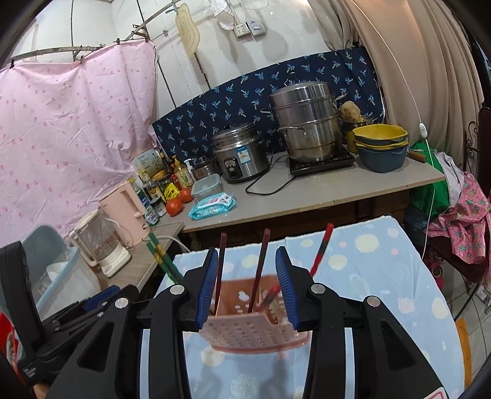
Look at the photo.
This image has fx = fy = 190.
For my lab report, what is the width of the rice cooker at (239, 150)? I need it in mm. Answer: 240
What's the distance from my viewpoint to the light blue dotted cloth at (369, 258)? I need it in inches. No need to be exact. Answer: 14
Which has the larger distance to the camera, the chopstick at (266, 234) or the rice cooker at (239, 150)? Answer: rice cooker
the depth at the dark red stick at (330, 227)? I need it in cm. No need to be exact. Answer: 22
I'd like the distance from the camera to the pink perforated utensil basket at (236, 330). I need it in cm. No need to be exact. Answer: 23
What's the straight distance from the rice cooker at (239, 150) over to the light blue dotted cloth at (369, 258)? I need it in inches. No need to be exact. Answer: 27
